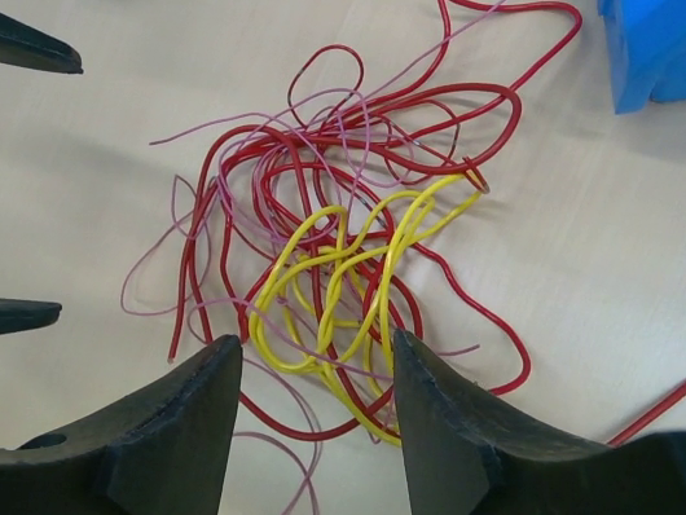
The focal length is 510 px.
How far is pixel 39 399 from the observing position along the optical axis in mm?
278

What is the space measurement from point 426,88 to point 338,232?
0.081 metres

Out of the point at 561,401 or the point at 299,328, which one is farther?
the point at 299,328

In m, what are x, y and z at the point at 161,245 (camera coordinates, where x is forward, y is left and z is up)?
(0.271, 0.097, 0.006)

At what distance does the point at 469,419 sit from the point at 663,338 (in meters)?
0.146

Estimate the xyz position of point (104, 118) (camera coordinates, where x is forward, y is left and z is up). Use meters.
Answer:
(0.301, 0.141, 0.082)

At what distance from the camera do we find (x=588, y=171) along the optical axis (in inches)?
8.26

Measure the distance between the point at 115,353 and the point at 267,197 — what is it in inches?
4.70

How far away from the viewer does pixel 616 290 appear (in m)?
0.198

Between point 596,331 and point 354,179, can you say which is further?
point 354,179

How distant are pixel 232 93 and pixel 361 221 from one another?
105 millimetres

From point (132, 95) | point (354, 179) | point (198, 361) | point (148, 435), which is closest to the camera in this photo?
point (148, 435)

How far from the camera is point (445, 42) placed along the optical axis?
23.8 centimetres

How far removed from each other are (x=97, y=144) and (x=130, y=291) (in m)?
0.095

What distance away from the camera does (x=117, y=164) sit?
0.292 metres

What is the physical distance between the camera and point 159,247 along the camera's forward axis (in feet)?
0.890

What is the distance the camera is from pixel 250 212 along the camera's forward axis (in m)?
0.256

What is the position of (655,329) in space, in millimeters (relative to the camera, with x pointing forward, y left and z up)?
(191, -117, -27)

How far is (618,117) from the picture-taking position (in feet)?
0.690

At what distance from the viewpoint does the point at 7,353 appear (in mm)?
292

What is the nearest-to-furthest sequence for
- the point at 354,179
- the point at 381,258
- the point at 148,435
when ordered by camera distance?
the point at 148,435
the point at 381,258
the point at 354,179

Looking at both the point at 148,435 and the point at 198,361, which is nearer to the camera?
the point at 148,435

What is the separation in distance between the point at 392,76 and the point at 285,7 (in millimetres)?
77
